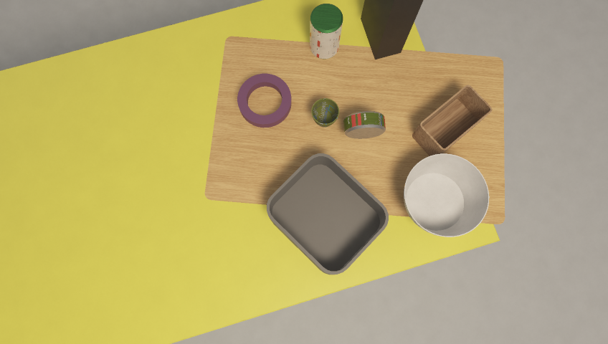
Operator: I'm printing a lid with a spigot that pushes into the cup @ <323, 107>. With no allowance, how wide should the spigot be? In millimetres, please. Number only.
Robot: 54
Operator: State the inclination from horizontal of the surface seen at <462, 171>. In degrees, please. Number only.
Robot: 77
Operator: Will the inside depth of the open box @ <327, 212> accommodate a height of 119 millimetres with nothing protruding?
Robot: no
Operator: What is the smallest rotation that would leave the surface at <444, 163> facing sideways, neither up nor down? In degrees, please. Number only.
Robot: 13
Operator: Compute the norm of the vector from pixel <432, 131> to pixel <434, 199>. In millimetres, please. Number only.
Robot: 149
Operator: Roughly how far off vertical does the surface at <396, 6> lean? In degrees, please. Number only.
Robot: 0
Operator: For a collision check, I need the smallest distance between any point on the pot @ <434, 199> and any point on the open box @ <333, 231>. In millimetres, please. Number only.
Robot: 37
